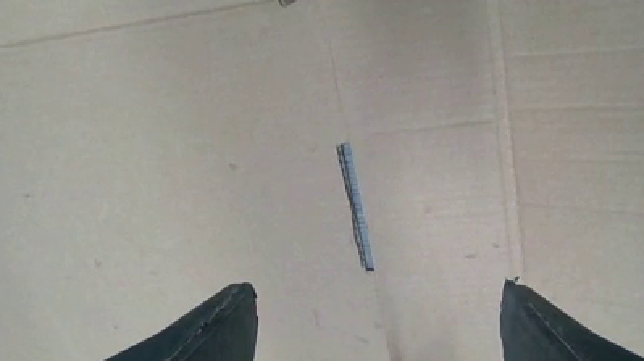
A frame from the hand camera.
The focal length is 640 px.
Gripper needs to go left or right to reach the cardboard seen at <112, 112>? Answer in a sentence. With respect to the fingers, the cardboard seen at <112, 112> is located on the left.
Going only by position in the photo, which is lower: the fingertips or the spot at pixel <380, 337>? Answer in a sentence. The spot at pixel <380, 337> is lower in the photo.
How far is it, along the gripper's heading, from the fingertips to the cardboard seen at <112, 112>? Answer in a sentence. Projected onto the approach axis, the distance from the fingertips to the cardboard seen at <112, 112> comes to 0.131 m.
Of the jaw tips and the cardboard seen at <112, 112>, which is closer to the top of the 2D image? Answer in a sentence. The cardboard seen at <112, 112> is nearer the top of the 2D image than the jaw tips.
